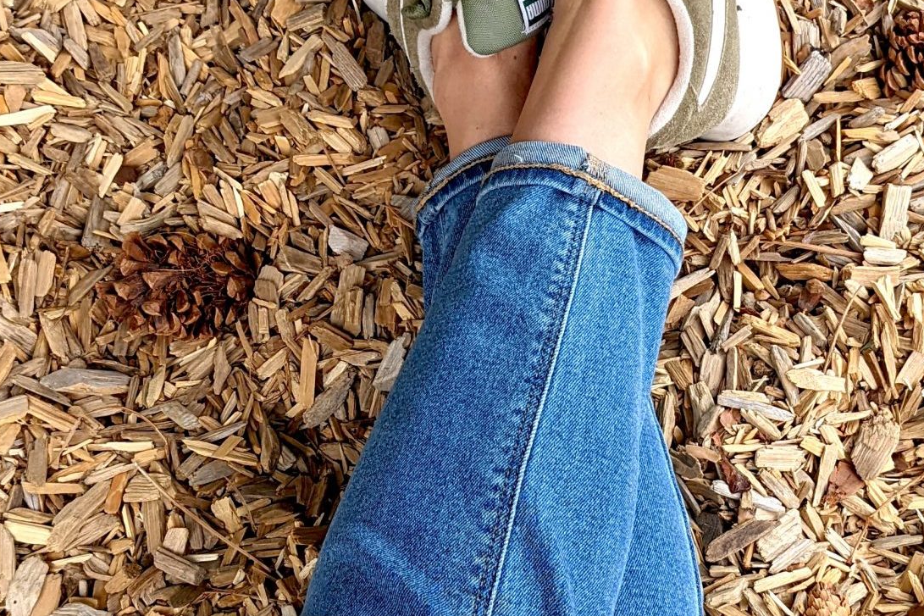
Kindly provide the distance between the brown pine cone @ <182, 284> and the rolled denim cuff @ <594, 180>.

About 24.4 cm.

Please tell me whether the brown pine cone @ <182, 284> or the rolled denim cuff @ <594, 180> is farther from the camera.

The brown pine cone.

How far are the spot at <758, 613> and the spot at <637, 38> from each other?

About 28.9 cm.

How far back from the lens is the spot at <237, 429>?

About 76.6 cm.

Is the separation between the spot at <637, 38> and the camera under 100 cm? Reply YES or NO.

YES.

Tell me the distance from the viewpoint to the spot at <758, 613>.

About 74.9 cm.

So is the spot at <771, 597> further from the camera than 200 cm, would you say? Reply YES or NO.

NO.

